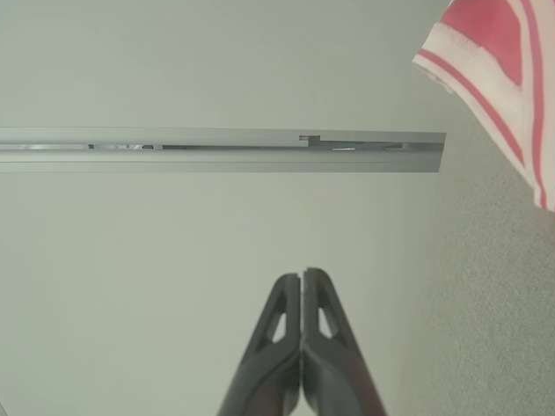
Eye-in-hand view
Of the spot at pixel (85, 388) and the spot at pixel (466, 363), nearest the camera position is the spot at pixel (466, 363).
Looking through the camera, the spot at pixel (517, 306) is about twenty-five centimetres away.
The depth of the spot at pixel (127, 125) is seventy-four centimetres.
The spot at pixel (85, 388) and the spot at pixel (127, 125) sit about sixty-three centimetres from each other.
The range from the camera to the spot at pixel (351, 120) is seventy-two centimetres.
